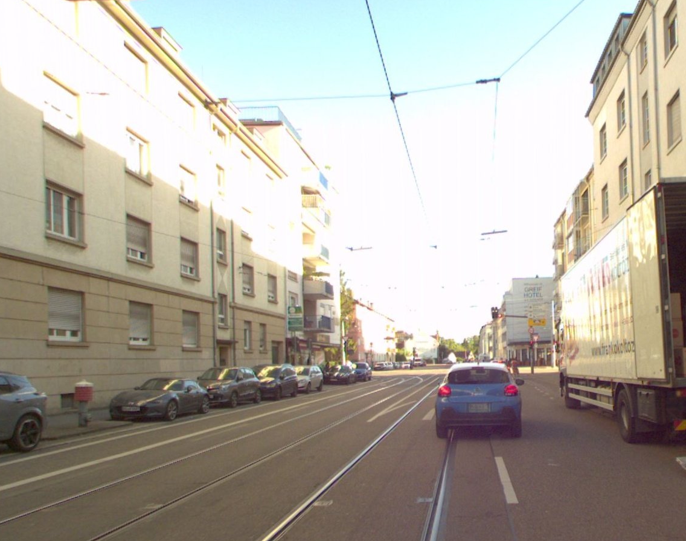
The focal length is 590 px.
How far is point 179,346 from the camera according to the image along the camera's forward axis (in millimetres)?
27803

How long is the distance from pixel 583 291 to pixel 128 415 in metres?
13.3

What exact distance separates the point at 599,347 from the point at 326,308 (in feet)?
141

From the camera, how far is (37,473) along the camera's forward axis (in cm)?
995

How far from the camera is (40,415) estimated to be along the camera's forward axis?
13237 mm

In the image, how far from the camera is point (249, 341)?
35.9m

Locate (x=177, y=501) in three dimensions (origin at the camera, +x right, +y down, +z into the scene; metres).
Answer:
(-1.88, 2.69, 7.09)

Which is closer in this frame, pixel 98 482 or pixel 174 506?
pixel 174 506

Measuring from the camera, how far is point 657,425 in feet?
29.8

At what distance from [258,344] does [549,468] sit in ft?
99.3

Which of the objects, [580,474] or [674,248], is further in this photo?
[674,248]

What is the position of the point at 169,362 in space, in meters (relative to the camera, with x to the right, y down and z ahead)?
(-6.98, 3.97, 26.51)

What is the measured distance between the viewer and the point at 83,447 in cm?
1304

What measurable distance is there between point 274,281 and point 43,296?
2164cm

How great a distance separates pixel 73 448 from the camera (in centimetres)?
1310

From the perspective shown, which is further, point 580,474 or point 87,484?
point 87,484

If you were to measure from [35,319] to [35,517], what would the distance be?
13.9 metres

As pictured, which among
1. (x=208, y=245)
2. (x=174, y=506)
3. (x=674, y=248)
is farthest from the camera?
(x=208, y=245)

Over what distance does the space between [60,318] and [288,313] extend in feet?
74.4

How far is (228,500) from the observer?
22.4 ft

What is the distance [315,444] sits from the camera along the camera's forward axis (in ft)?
36.8

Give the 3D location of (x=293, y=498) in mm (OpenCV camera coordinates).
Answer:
(-544, 2613, 6766)

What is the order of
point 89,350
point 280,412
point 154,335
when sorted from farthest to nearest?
point 154,335, point 89,350, point 280,412
